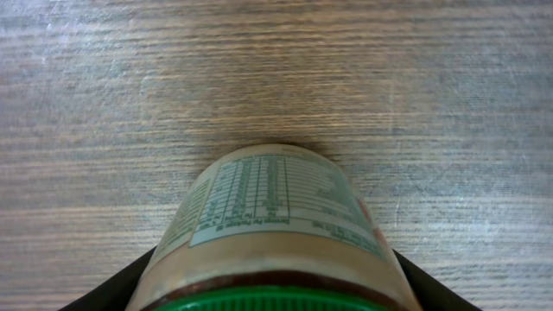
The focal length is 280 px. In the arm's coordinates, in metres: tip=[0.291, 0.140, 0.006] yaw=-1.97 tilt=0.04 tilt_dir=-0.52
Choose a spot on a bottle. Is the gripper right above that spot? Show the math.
Bottle: at (273, 245)
Where the gripper would land: (273, 223)
Offset right in the picture: about 0.000 m
Offset up in the picture: about 0.029 m (measured parallel to the ground, though from here the point appears below the landing spot)
Picture right, in the arm's axes = (cos(yaw), sin(yaw)) = (cos(-1.97), sin(-1.97)) = (-0.389, -0.921)
Picture up, in the arm's axes = (-sin(yaw), cos(yaw)) = (0.921, -0.389)
Move = offset right * picture right + offset up * picture up = 0.000 * (-0.389, -0.921) + 0.029 * (0.921, -0.389) = (0.027, -0.011) m
Goal = tip + move = (0.291, 0.140) + (0.027, -0.011) = (0.318, 0.129) m
Distance to move = sqrt(0.027^2 + (-0.011)^2) = 0.029 m
Lined up (within 0.02 m)? 0.029 >= 0.02, so no
